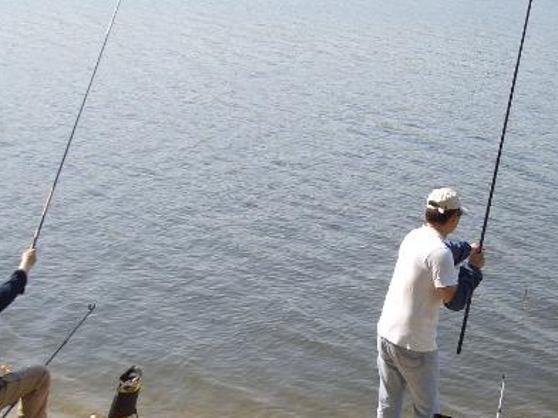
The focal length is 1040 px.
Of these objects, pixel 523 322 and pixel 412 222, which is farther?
pixel 412 222

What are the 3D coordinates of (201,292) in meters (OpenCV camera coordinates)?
(-0.90, 0.96, 12.09)

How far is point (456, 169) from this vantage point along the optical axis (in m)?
17.1

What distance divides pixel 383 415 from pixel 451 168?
35.8 ft

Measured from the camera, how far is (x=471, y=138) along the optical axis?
63.0ft

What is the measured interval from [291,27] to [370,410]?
24498mm

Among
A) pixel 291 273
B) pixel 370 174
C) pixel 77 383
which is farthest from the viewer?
pixel 370 174

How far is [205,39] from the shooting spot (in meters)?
30.2

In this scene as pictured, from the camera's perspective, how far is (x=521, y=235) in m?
14.1

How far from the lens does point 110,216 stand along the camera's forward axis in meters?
14.6

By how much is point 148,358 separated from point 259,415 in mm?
1612

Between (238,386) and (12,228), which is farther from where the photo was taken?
(12,228)

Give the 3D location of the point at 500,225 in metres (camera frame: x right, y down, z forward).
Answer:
(3.08, 0.23, 14.43)

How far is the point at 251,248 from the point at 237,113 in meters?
7.97

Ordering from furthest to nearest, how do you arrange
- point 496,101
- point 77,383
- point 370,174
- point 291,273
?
point 496,101
point 370,174
point 291,273
point 77,383

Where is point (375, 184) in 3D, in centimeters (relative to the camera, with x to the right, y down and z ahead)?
(149, -39, 1618)

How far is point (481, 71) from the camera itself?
25.8 m

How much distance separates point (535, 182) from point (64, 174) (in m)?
7.44

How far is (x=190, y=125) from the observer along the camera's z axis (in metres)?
19.9

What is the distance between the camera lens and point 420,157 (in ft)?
58.5

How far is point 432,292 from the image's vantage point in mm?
6148

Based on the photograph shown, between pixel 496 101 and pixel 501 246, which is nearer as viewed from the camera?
pixel 501 246

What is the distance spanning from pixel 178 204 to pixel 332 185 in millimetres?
2496
